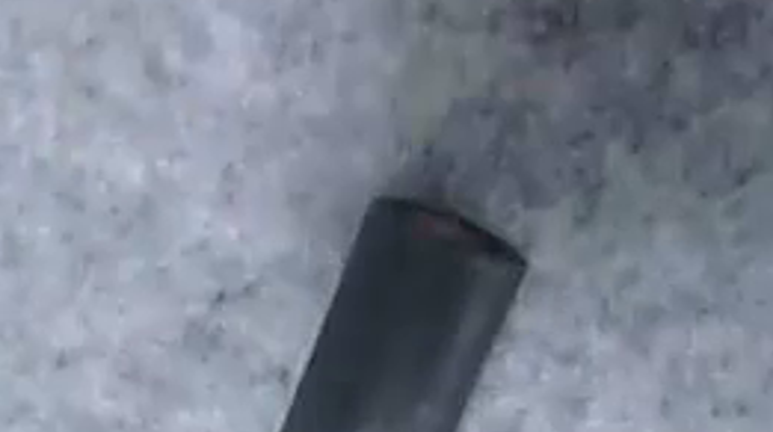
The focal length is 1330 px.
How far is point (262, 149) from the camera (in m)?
0.149
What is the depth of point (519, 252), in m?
0.152
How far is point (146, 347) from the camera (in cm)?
15.6
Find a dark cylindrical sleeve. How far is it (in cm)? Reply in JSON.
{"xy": [430, 279], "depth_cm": 13.7}
